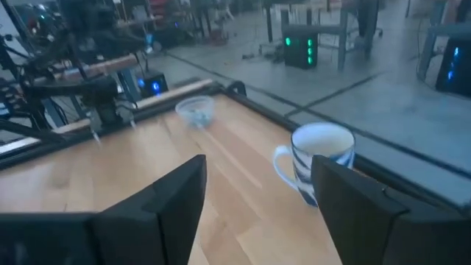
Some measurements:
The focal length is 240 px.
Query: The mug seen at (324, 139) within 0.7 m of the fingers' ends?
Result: yes
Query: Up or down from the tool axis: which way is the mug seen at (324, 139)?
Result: down
